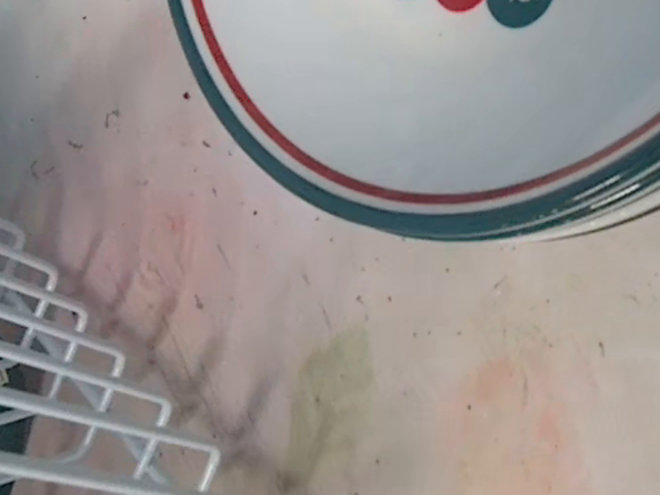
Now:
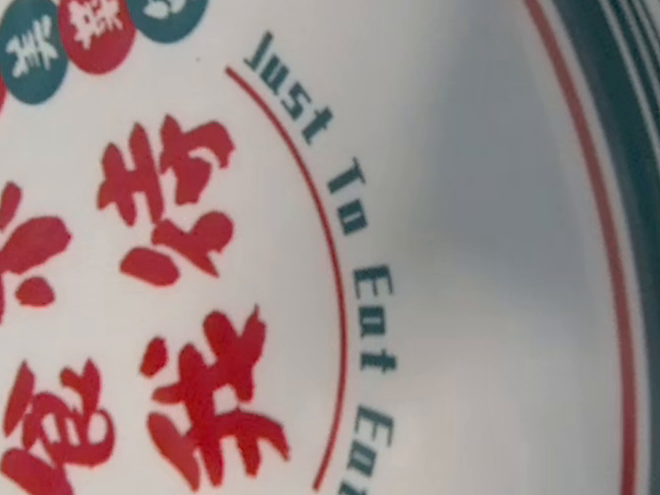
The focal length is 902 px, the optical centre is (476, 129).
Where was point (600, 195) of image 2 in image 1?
out of view
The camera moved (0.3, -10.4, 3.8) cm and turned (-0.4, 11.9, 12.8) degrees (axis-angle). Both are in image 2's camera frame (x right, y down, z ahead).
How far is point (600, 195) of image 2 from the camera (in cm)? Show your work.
Same point in image 1: out of view, so can't triangulate
Depth ~ 10.2 cm
